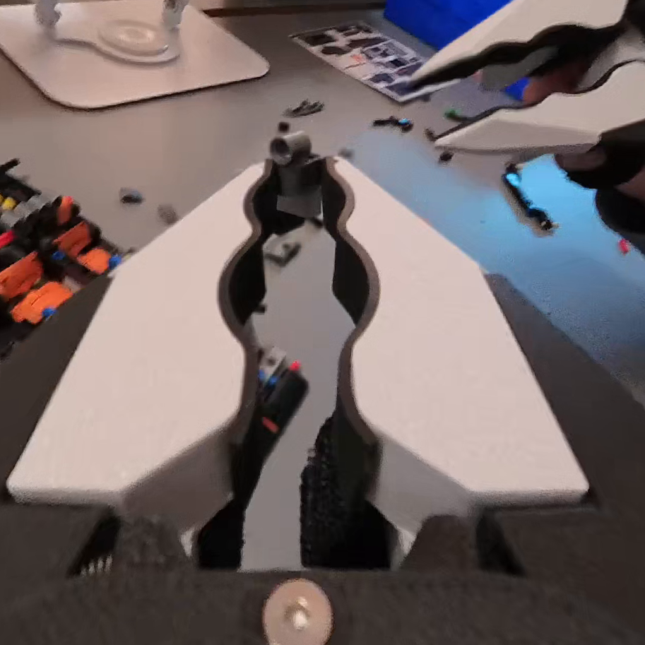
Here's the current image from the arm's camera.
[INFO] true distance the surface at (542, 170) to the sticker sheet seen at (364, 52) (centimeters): 24.9
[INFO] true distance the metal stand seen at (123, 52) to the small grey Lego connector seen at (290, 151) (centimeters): 41.7
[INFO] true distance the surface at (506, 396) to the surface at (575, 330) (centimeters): 37.4
